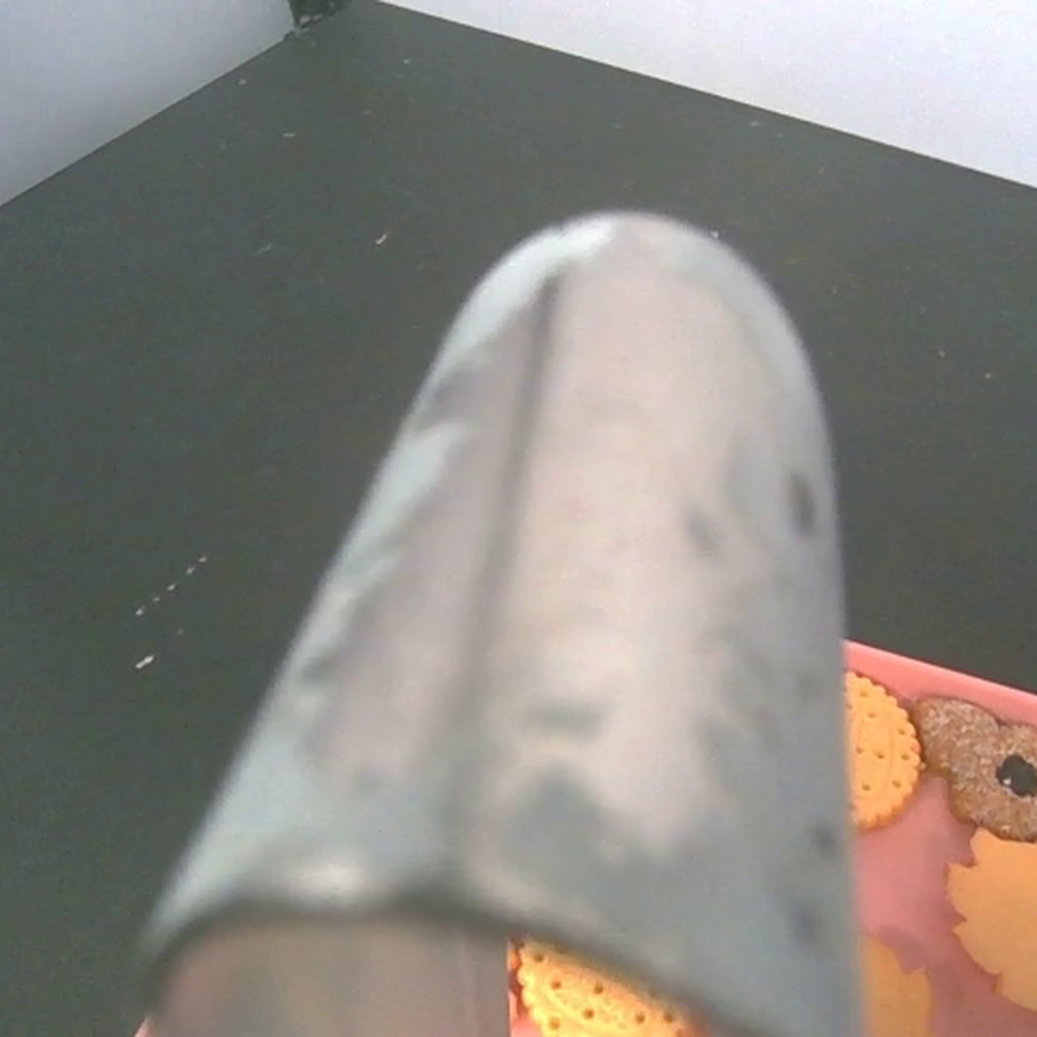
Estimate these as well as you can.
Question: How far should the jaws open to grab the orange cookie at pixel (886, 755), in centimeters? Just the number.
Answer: 1.9

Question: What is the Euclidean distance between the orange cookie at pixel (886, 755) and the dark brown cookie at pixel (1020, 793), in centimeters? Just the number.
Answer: 3.5

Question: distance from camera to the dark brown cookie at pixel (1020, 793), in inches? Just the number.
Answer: 9.7

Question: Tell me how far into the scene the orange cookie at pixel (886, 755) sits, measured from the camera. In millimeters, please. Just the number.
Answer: 253

